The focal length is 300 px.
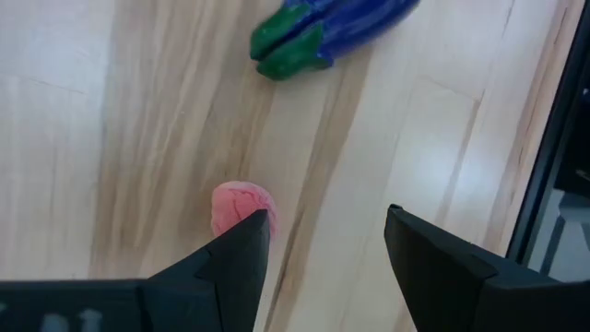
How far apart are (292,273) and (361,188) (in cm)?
5.3

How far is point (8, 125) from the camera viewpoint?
4.03 inches

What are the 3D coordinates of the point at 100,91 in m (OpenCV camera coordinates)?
(-0.073, -0.029, 0.109)

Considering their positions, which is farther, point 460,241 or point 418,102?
point 418,102

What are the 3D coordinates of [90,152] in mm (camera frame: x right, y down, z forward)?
(-78, -6, 111)

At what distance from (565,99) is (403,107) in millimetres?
116

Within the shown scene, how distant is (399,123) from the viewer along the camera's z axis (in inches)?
5.88

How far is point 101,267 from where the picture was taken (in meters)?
0.117

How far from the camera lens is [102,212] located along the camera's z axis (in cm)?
11.5

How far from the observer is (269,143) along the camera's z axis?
0.131 m

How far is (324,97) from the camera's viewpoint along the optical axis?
0.136 m

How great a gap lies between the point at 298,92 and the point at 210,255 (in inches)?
3.35

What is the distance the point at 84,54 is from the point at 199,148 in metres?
0.052

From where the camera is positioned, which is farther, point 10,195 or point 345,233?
point 345,233

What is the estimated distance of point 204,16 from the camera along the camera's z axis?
116 millimetres

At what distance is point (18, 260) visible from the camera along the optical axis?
0.109 meters

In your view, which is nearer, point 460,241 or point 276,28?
point 460,241
